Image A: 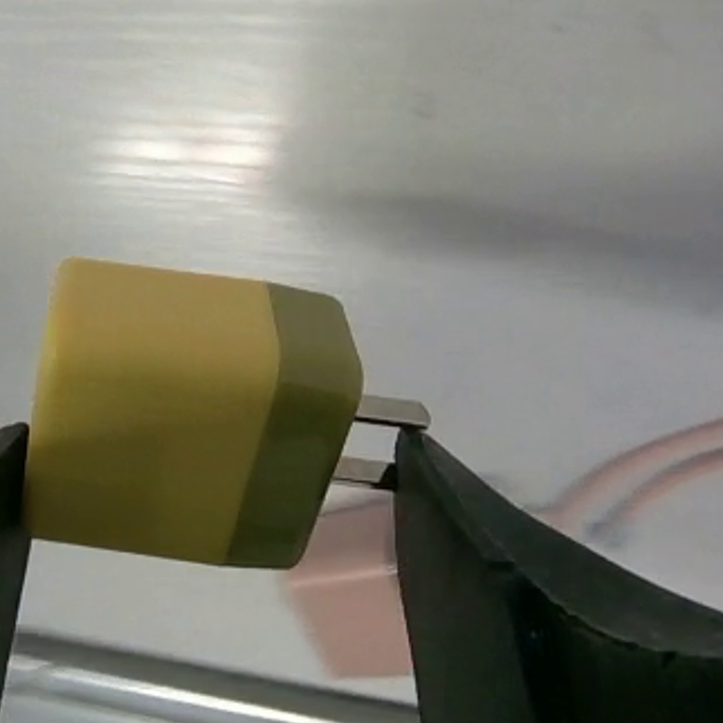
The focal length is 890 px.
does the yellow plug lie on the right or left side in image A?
left
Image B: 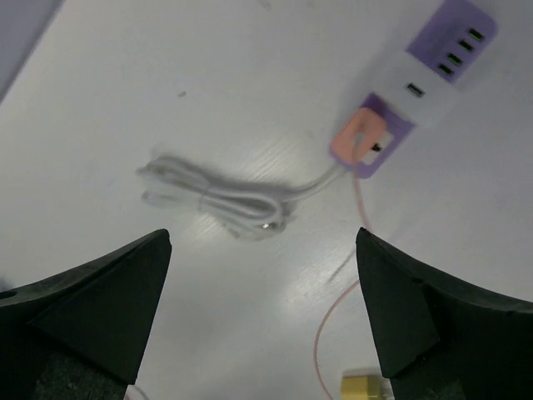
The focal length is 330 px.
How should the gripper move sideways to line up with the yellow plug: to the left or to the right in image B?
right
